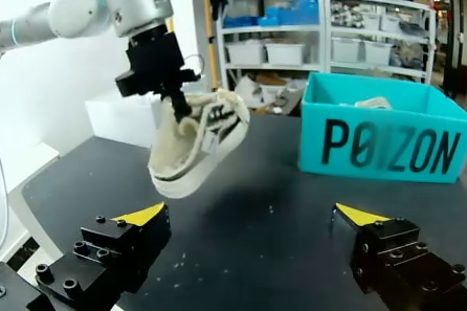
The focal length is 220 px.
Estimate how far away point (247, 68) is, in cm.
249.9
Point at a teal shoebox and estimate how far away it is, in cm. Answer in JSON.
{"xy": [420, 139], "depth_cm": 34.4}
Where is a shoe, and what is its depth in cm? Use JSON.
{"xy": [215, 113], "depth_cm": 34.1}
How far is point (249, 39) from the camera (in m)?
2.54
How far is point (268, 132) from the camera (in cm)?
64.2
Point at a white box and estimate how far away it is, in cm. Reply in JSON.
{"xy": [285, 54], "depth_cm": 223.4}
